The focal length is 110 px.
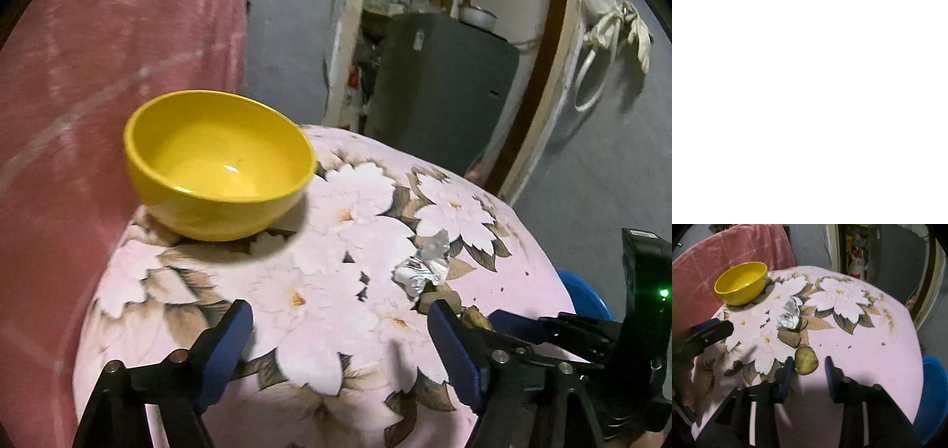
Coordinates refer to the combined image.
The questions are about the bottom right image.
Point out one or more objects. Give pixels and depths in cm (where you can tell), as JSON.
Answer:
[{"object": "pink checked cloth", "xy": [724, 255]}, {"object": "pink floral tablecloth", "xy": [861, 353], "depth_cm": 12.0}, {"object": "curled brown scrap", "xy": [789, 336], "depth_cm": 13.8}, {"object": "round yellow-brown scrap", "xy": [806, 363], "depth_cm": 11.8}, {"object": "yellow bowl", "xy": [741, 298], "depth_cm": 17.8}, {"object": "blue plastic tub", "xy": [934, 393]}]

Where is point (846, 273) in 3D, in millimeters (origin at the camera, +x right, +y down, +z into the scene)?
(528, -832, 1235)

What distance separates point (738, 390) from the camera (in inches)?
2.39

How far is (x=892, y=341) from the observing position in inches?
4.62

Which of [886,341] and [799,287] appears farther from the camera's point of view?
[799,287]

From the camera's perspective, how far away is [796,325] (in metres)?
0.15

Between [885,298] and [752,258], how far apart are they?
0.42 metres

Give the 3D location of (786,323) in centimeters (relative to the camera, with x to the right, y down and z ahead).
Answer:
(-3.0, -1.5, 14.8)

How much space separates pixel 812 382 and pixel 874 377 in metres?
0.07

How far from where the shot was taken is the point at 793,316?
0.492ft

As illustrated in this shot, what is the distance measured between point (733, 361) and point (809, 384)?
0.379ft

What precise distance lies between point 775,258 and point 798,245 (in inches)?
8.43

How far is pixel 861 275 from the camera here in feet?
3.84

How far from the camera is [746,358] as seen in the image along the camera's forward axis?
131 mm

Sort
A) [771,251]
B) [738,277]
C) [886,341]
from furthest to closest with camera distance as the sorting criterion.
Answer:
1. [771,251]
2. [738,277]
3. [886,341]

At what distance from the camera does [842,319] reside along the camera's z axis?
15.2 cm

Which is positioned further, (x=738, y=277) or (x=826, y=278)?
(x=738, y=277)

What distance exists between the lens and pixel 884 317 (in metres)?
0.14
